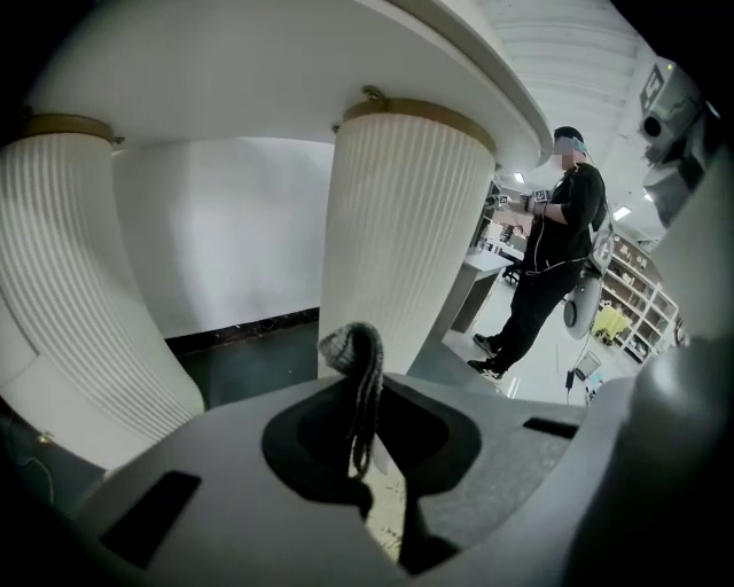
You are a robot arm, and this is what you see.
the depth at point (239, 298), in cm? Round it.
55 cm

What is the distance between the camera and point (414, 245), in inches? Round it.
9 in

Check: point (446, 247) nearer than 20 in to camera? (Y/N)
Y

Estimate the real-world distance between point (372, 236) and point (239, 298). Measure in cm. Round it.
57 cm

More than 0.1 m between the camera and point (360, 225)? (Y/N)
Y

